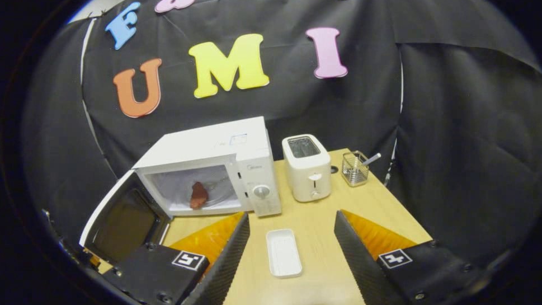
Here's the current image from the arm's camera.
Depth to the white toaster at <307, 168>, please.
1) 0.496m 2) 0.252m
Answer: 1)
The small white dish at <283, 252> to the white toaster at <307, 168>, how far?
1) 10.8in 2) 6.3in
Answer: 1)
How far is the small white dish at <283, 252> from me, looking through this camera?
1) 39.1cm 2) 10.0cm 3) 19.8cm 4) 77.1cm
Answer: 1)
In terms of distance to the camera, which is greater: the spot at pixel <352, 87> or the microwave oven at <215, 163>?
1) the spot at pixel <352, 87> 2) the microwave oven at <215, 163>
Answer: 1)
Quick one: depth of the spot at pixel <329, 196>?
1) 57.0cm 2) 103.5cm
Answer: 1)
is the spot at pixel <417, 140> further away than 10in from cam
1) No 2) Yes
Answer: 2)
